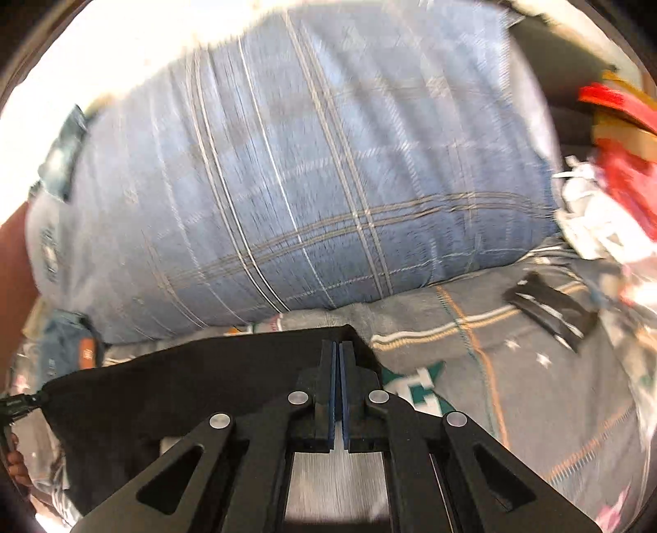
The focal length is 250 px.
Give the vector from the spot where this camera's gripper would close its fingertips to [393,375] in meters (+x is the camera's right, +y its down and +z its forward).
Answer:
(0.054, 0.051, 0.090)

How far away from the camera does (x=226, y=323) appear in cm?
37.6

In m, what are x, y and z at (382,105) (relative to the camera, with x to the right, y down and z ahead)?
(0.057, -0.206, 0.240)

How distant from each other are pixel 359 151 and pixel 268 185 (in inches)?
4.52

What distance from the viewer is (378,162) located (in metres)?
0.27

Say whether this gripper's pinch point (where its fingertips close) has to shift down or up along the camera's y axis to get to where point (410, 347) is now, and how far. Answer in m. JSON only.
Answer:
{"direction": "down", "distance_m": 0.031}

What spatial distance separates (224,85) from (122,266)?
1.076 feet

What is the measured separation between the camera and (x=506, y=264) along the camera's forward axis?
1.092 ft

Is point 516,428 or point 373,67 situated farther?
point 373,67

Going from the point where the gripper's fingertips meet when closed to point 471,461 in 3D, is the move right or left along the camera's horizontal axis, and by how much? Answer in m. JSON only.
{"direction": "right", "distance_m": 0.036}

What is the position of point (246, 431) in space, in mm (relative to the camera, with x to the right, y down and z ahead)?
(-27, 46, 64)

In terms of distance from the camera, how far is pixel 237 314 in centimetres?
36.7

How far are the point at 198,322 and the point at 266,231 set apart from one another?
20.5 cm

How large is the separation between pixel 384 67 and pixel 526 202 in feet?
0.90

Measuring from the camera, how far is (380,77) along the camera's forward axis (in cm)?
22.6

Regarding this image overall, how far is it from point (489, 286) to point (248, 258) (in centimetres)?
31.4

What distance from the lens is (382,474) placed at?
155 mm

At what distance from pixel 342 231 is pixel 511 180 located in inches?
10.03

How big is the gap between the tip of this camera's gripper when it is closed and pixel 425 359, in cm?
13.5

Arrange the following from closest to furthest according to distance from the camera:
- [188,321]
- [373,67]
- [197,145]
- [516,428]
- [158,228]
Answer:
[516,428]
[373,67]
[197,145]
[158,228]
[188,321]

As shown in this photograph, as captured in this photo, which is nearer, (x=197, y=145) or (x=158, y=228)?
(x=197, y=145)

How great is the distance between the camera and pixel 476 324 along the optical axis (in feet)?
0.79

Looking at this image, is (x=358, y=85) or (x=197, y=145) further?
(x=197, y=145)

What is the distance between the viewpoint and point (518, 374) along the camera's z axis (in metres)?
0.18

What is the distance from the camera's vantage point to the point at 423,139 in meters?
0.26

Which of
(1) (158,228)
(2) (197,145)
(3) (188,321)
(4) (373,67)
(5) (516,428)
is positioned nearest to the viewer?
(5) (516,428)

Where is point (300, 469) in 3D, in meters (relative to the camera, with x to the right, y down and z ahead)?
(-0.029, 0.165, 0.174)
